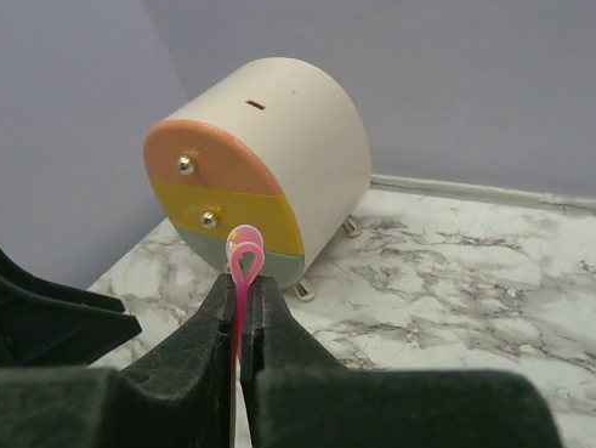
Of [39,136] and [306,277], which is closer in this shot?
[306,277]

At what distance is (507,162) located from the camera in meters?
0.64

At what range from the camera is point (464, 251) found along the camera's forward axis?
1.931 feet

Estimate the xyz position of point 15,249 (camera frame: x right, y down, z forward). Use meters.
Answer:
(-0.433, 0.039, 0.702)

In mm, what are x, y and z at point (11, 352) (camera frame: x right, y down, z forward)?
(-174, 78, 278)

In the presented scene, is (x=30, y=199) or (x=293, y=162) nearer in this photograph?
(x=293, y=162)

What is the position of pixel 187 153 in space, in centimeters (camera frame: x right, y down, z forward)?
(-12.0, -7.6, 51.2)

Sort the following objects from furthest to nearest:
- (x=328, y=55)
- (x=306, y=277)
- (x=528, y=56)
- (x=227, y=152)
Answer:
(x=328, y=55)
(x=306, y=277)
(x=528, y=56)
(x=227, y=152)

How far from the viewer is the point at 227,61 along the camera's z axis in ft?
2.64

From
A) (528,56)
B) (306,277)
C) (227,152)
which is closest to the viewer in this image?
(227,152)

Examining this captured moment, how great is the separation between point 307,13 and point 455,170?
0.30m

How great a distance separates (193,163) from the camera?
0.51 meters

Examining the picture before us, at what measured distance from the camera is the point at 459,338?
0.49 metres

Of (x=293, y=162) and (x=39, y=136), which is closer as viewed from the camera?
(x=293, y=162)

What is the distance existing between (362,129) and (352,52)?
0.15 metres

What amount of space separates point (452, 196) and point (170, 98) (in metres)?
0.54

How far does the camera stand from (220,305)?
114mm

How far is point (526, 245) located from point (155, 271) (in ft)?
1.71

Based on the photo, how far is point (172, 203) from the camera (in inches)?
23.47

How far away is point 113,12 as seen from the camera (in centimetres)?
77.6

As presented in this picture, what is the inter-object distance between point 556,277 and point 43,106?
2.392ft

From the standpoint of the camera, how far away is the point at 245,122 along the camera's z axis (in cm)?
48.1

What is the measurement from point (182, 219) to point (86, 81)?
33.3 cm
